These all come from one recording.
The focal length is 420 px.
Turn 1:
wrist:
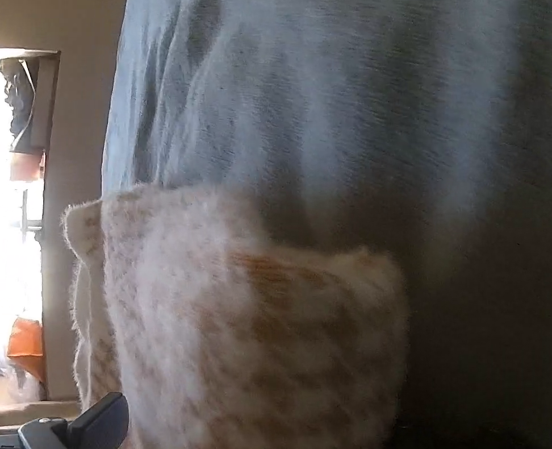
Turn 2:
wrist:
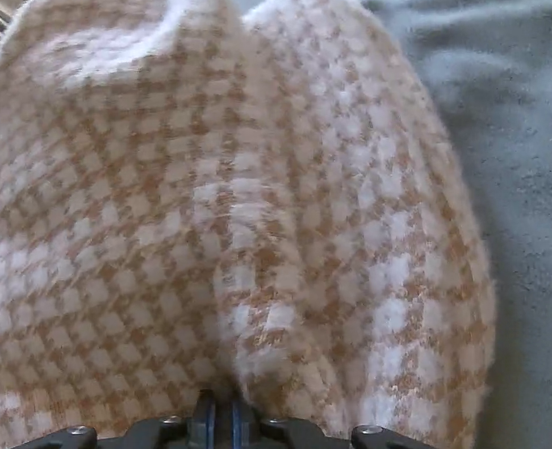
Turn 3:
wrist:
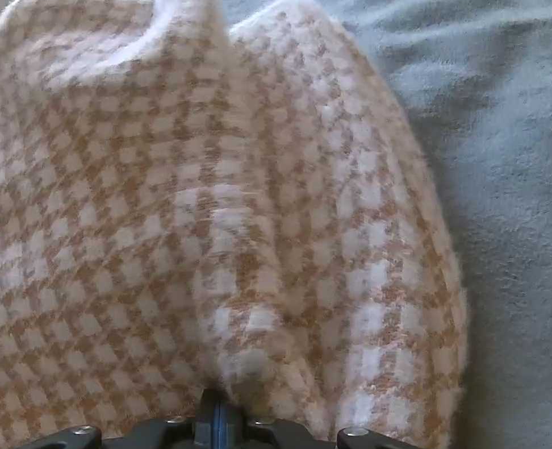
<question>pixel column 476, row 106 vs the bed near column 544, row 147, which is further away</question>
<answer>pixel column 476, row 106</answer>
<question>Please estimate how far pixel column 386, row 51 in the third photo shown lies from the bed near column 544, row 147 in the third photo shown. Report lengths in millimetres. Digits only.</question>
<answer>126</answer>
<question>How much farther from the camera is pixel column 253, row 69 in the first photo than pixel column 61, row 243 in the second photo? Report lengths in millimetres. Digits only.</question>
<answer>31</answer>
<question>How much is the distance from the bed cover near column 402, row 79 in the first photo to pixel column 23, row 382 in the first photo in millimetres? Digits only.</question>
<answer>2082</answer>
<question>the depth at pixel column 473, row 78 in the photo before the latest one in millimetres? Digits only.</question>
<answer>220</answer>
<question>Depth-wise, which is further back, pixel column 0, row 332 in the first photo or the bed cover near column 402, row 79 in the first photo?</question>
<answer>pixel column 0, row 332 in the first photo</answer>
